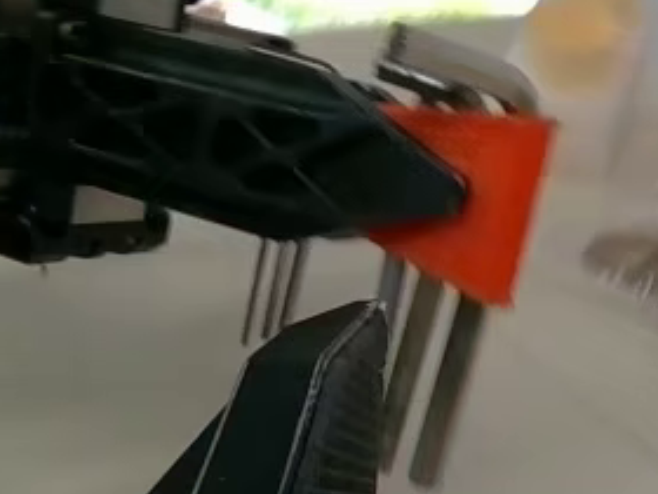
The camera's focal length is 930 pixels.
<question>How far back from the lens is the spot at pixel (x=106, y=236)? Roughly is fine.</question>
<answer>Approximately 19 centimeters</answer>
<question>Can you tell me which is farther away, the spot at pixel (x=377, y=179) or the spot at pixel (x=106, y=222)?</question>
<answer>The spot at pixel (x=106, y=222)</answer>
<question>what depth is the spot at pixel (x=555, y=17) at
Roughly is fine.</question>
<answer>Approximately 61 centimeters</answer>
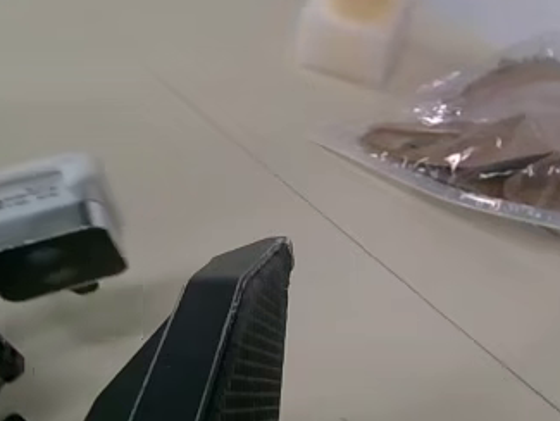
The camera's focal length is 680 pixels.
<question>How far back from the lens is the spot at pixel (x=371, y=102)? Roughly is fine.</question>
<answer>Approximately 58 centimeters</answer>
<question>Can you tell me which is farther away, the spot at pixel (x=433, y=100) or the spot at pixel (x=410, y=268)?</question>
<answer>The spot at pixel (x=433, y=100)</answer>
<question>what depth is the spot at pixel (x=450, y=164) at
Roughly is fine.</question>
<answer>Approximately 43 centimeters</answer>
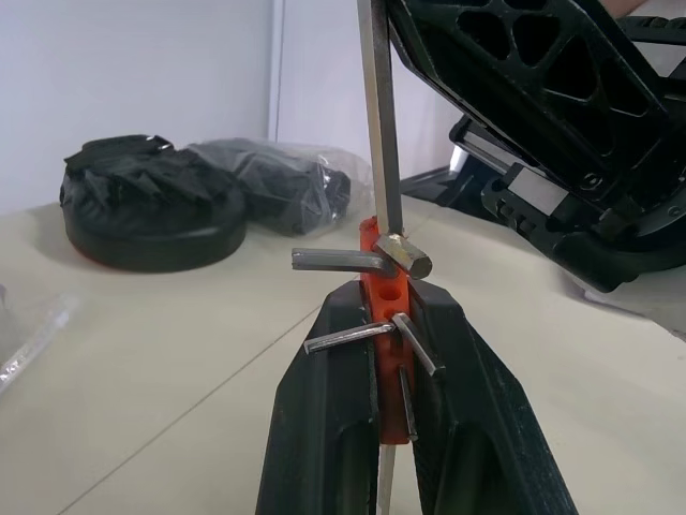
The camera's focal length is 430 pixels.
<question>How far back from the lens is the spot at pixel (x=520, y=226)? Roughly is fine.</question>
<answer>Approximately 11 centimeters</answer>
<question>Can you tell me which is farther away, the spot at pixel (x=478, y=361) or the spot at pixel (x=26, y=253)?</question>
<answer>The spot at pixel (x=26, y=253)</answer>
<question>what depth is the spot at pixel (x=409, y=402) at
Roughly is fine.</question>
<answer>Approximately 7 centimeters</answer>
